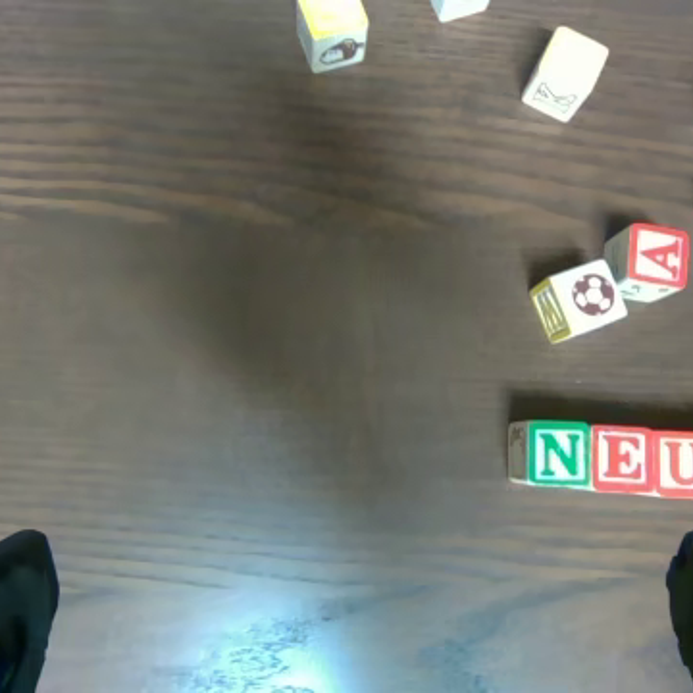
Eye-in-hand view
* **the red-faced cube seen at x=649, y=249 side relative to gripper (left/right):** right
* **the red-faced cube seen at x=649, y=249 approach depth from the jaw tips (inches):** 8.9
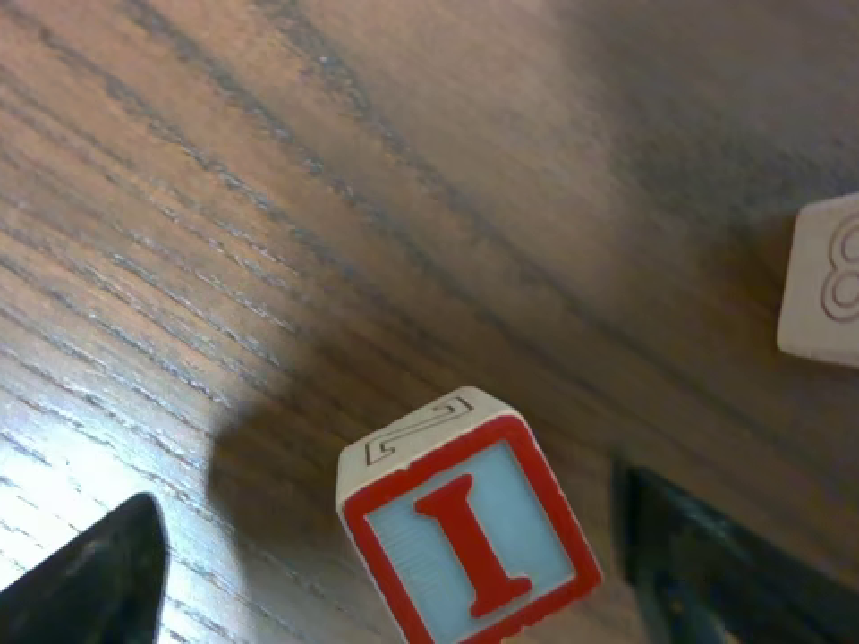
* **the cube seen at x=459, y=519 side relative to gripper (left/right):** right
